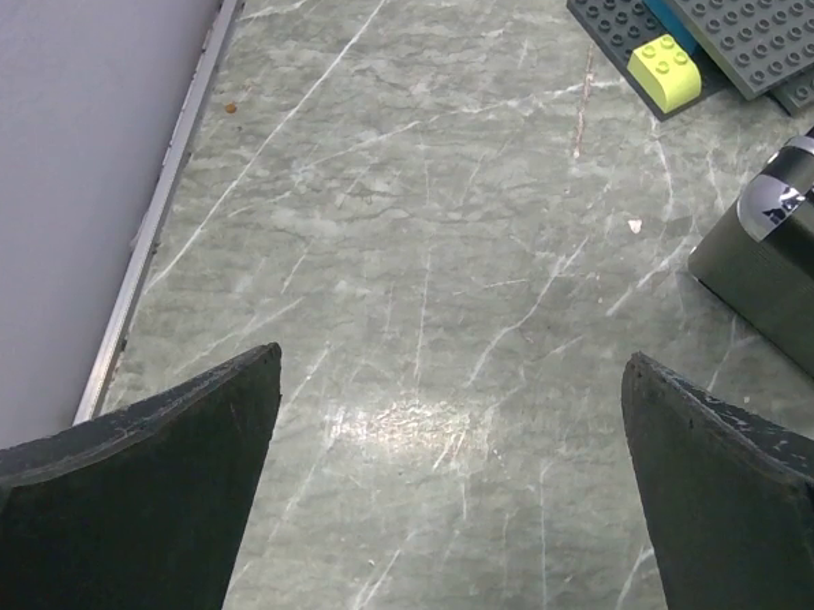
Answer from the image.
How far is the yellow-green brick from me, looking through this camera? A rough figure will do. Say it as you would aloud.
Forty-two centimetres.
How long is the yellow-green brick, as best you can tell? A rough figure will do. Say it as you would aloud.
Five centimetres.
